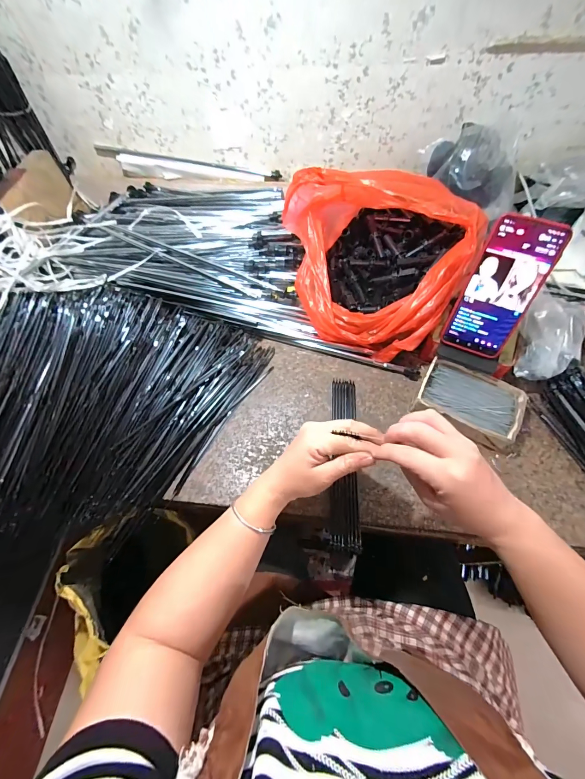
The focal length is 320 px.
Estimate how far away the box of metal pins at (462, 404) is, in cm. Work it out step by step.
Edge pixels: (422, 381), (522, 426)
True size ≈ 15.4 cm
Size in the image = √((522 − 422)² + (426 − 381)²) = 110 px
Distance from the camera = focal length × true size ÷ size in the image = 320 × 15.4 ÷ 110 = 44.8 cm
